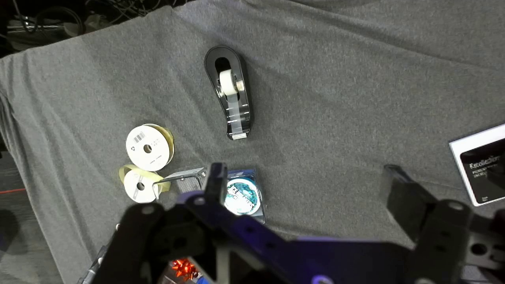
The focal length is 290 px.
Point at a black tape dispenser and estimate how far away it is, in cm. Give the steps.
Location: (225, 64)
Edge pixels: (218, 46), (248, 135)
Size in pixels = √((248 − 218)² + (135 − 46)²) = 94 px
True size ≈ 16.6 cm
Distance = focal length × true size ÷ size in pixels = 290 × 16.6 ÷ 94 = 51.2 cm
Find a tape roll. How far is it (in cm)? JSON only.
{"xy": [137, 178], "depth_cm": 63.8}
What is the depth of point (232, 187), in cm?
55.4
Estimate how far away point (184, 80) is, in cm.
56.9
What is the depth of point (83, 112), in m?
0.64
